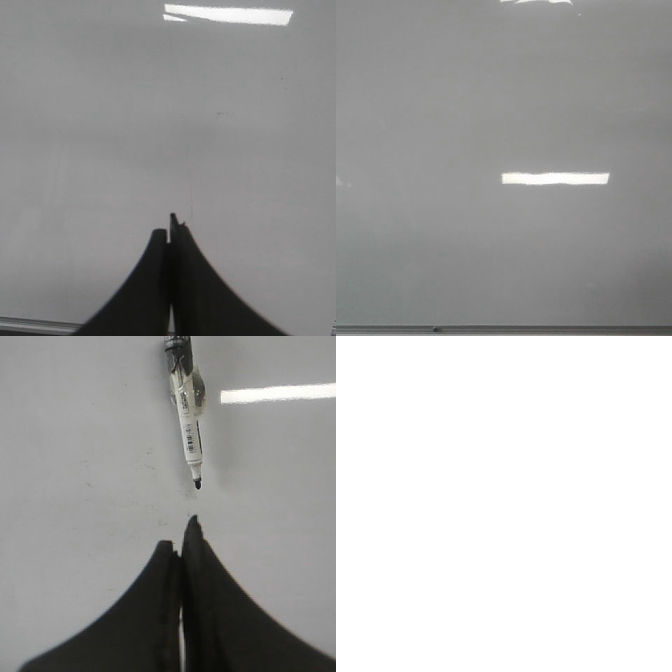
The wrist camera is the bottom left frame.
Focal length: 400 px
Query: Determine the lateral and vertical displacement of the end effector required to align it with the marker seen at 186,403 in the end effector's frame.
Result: Right by 0.4 centimeters, then up by 1.8 centimeters
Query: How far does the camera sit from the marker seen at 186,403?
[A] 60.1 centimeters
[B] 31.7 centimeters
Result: [B] 31.7 centimeters
